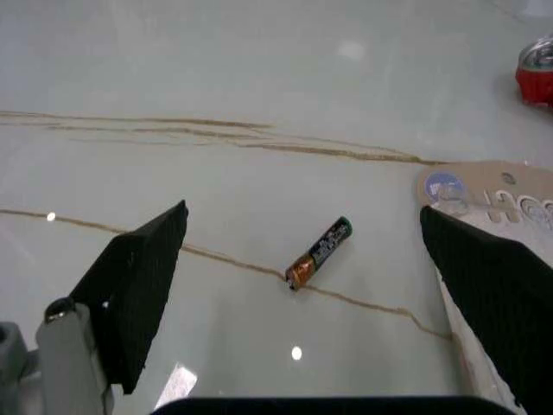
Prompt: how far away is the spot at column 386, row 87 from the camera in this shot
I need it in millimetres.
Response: approximately 241 millimetres

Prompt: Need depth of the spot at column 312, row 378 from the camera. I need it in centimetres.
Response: approximately 12.6 centimetres

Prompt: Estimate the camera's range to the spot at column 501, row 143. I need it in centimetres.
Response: approximately 20.1 centimetres

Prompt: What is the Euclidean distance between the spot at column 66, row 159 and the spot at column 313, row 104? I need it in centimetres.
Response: approximately 19.2 centimetres

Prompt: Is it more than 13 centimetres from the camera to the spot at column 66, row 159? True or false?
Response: true

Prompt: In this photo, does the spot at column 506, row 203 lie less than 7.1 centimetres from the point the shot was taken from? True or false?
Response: false

